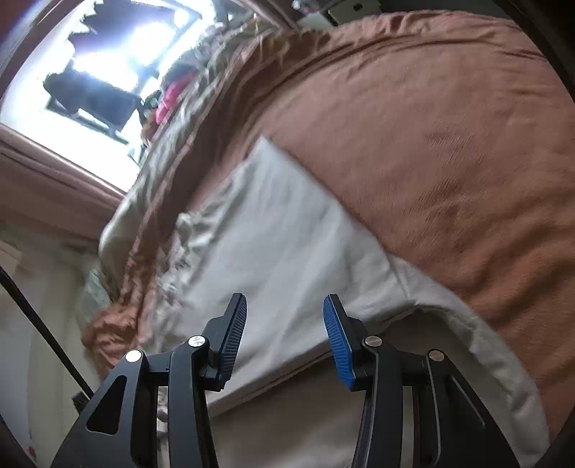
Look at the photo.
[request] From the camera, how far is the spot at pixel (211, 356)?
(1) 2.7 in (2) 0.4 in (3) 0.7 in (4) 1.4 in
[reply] 1
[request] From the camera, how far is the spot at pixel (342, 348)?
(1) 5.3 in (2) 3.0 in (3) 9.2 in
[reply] 2
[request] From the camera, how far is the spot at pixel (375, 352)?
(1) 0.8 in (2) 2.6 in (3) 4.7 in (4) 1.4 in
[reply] 2
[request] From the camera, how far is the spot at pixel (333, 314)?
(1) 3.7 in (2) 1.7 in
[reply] 1
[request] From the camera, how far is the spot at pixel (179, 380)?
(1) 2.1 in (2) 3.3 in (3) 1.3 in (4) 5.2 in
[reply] 1
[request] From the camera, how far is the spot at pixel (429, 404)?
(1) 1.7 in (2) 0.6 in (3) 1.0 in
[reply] 1
